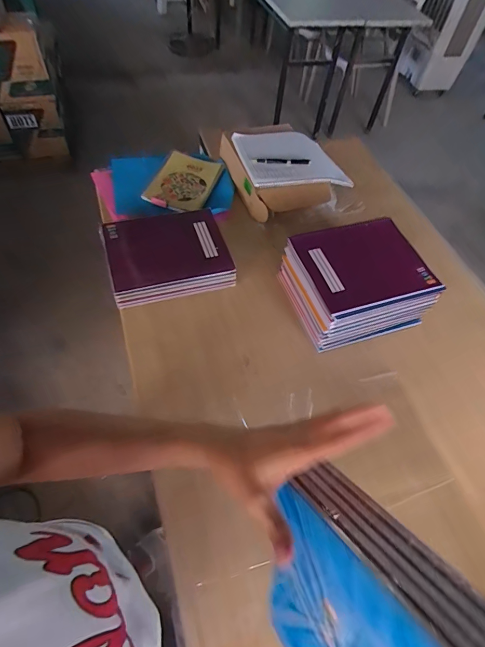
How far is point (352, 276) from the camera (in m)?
0.713
